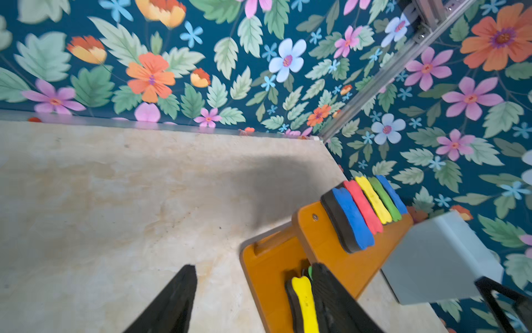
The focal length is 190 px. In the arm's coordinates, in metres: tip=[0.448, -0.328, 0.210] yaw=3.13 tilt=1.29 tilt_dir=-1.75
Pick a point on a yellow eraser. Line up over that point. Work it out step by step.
Yellow eraser: at (383, 214)
Spot straight below the gripper: (174, 323)
Error right in the picture: about 0.200 m
Error up in the picture: about 0.099 m
Picture right, in the arm's axes = (cos(yaw), sin(yaw)) = (cos(3.13), sin(3.13)) = (-1.000, 0.012)
Picture up, in the arm's axes = (-sin(yaw), cos(yaw)) = (-0.012, -1.000)
Move = error right * picture right + error up * picture up = 0.200 * (-1.000, 0.012) + 0.099 * (-0.012, -1.000) = (-0.201, -0.097) m
New position = tip + move = (0.448, -0.328) + (-0.201, -0.097) = (0.247, -0.425) m
Length of the move = sqrt((-0.201)^2 + (-0.097)^2) = 0.223 m
Lined up before moving (within 0.02 m)? 0.223 >= 0.02, so no
